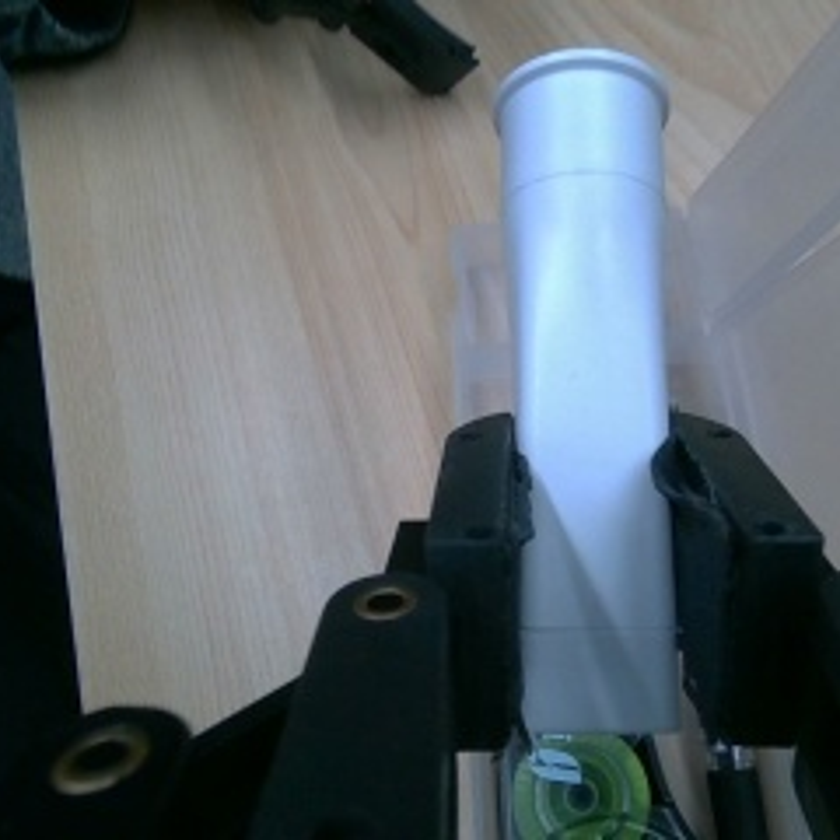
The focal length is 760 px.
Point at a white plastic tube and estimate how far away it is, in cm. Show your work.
Position in the image: (582, 99)
Endpoints: (581, 50), (593, 729)
Apparent size = sqrt((593 - 581)^2 + (729 - 50)^2) = 679 px
Actual size ≈ 8.9 cm
Depth = focal length * actual size / apparent size = 760 * 8.9 / 679 = 10.0 cm
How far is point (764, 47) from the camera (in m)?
0.277
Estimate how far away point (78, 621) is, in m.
0.205
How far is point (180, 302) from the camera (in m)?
0.244
